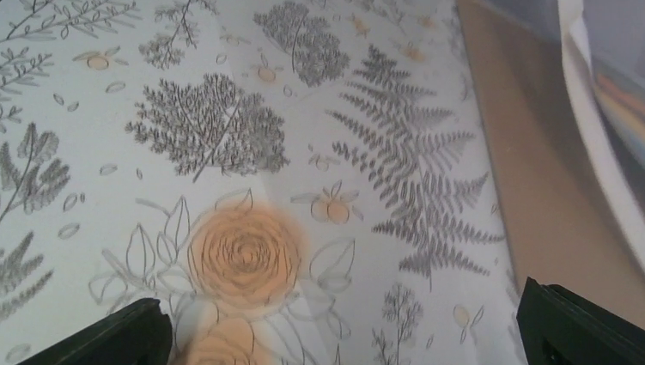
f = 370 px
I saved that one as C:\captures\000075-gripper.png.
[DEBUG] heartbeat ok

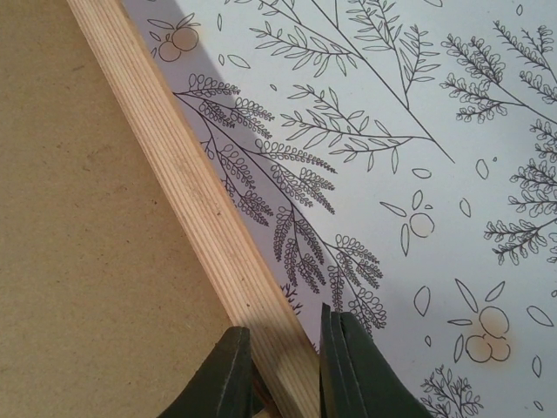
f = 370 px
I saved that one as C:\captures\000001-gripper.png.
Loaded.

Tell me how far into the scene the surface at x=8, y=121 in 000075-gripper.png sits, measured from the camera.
4.9 inches

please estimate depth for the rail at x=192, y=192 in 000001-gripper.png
4.0 inches

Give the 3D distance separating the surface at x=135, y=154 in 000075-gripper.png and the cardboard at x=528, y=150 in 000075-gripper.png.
8.9 inches

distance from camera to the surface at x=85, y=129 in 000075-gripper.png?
5.3 inches

